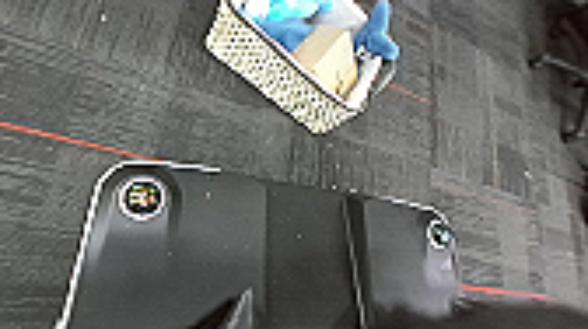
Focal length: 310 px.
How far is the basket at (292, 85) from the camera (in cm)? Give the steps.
Real span ≈ 37.5 cm
Endpoints: (214, 22), (339, 124)
Apparent span = √((339 − 214)² + (124 − 22)²) = 161 px
Depth = focal length × real span / apparent span = 310 × 37.5 / 161 = 72.2 cm
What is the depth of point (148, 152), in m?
0.68
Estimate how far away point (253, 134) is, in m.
0.81
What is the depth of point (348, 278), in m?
0.56
